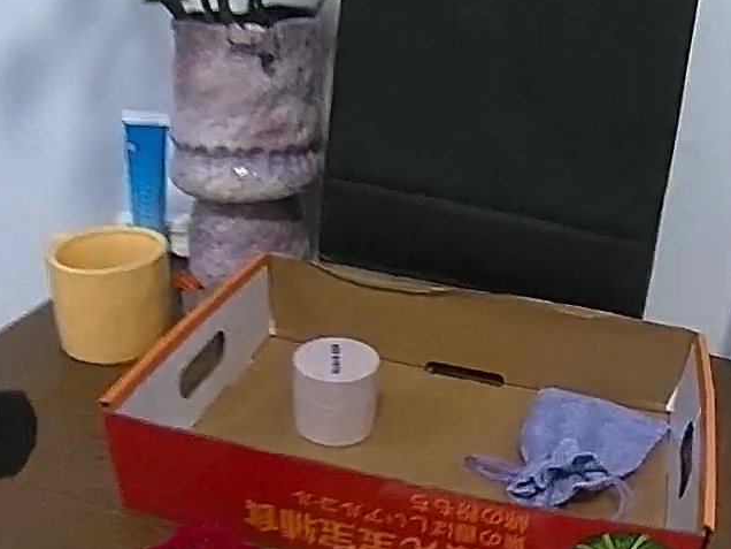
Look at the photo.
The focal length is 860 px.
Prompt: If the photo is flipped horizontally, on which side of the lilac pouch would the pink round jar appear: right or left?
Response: right

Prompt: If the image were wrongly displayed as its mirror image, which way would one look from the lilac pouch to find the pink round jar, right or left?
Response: right

